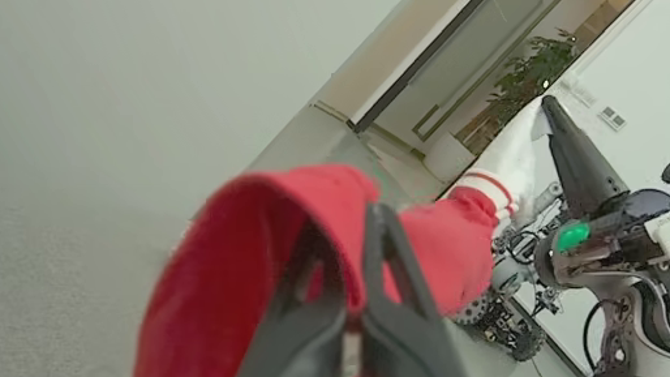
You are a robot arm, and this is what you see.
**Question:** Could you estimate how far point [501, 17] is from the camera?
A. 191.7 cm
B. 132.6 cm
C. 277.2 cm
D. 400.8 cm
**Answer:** D

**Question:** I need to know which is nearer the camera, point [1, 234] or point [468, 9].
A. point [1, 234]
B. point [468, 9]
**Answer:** A

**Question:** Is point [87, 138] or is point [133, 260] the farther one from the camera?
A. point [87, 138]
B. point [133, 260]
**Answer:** A

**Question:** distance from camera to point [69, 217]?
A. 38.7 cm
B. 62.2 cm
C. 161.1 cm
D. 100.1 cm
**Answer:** B

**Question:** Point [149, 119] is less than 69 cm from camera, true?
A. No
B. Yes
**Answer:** A

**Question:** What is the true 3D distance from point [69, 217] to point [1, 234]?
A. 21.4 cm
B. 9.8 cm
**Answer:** B

